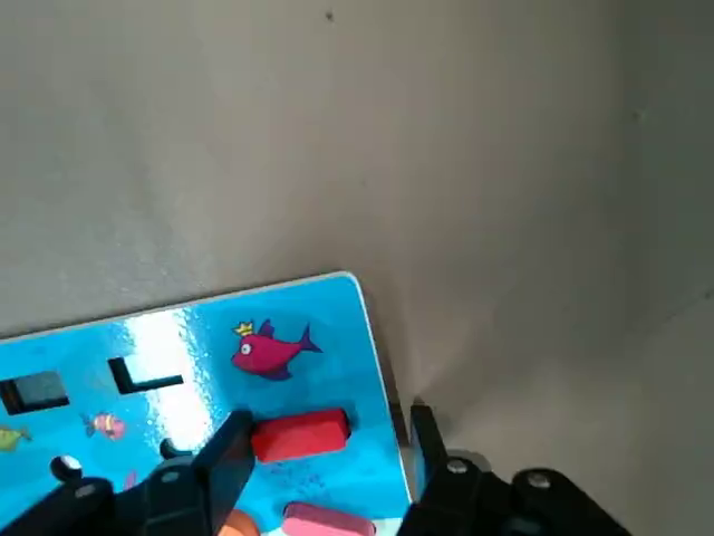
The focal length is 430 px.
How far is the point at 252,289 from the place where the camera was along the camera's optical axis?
5.70 inches

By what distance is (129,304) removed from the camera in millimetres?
149

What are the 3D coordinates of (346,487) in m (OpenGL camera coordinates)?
(-0.005, -0.080, -0.159)

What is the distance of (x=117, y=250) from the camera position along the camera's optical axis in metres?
0.145

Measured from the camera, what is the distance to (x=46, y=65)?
132mm

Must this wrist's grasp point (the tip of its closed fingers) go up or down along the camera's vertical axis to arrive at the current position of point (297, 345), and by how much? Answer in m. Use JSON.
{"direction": "up", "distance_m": 0.029}

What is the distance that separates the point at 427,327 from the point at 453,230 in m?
0.034

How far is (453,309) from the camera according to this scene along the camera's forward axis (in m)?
0.143

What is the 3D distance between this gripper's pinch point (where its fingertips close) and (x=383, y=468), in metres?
0.025

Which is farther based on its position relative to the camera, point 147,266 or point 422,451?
point 147,266

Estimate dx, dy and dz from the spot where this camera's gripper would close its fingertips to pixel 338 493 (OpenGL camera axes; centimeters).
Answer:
(0.1, -2.8, -0.4)

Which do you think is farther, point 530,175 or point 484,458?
point 484,458

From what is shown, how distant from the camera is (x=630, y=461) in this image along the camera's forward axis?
15.3 centimetres

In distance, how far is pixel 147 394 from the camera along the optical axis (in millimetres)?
154

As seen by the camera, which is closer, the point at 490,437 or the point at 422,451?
the point at 422,451

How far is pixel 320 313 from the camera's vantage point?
14.3 centimetres

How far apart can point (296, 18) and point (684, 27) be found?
0.109 metres

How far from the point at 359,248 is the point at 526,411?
0.082 m

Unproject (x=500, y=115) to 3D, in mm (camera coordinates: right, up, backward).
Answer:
(42, 46, -128)

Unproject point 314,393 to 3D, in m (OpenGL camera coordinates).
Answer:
(-0.016, -0.043, -0.150)

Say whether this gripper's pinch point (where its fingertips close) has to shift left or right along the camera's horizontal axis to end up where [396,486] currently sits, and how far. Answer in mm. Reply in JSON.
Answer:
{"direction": "right", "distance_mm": 23}

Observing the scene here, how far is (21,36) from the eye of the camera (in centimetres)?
13.0

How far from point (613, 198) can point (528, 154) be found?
1.17 inches

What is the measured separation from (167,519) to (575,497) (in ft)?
0.274

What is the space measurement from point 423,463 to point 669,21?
139 mm
